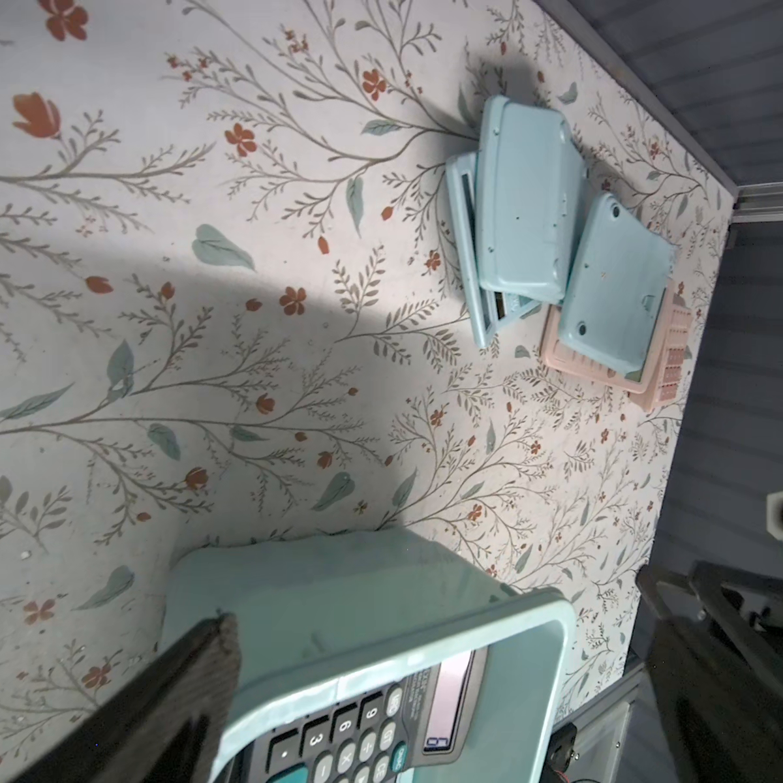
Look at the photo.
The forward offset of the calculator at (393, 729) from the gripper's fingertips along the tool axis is 85 mm.
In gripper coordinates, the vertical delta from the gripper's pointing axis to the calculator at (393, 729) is 197 mm down.
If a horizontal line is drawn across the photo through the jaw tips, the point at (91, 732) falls below it.
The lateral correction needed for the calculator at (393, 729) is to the left.
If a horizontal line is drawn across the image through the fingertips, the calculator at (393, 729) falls below it.
